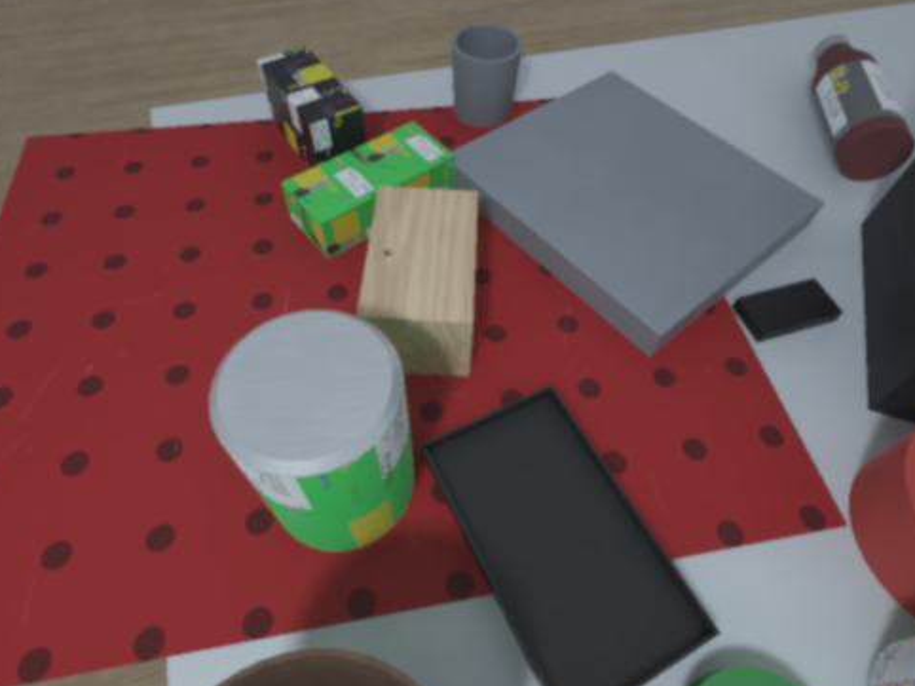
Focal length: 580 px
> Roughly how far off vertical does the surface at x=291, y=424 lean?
About 90°
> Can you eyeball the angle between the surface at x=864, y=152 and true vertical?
About 0°
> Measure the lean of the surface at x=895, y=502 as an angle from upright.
About 0°
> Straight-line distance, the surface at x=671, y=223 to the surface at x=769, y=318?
About 3.5 in
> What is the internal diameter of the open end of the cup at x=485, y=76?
About 1.9 in
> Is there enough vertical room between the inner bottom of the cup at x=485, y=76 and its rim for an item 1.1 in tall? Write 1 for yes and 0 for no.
1
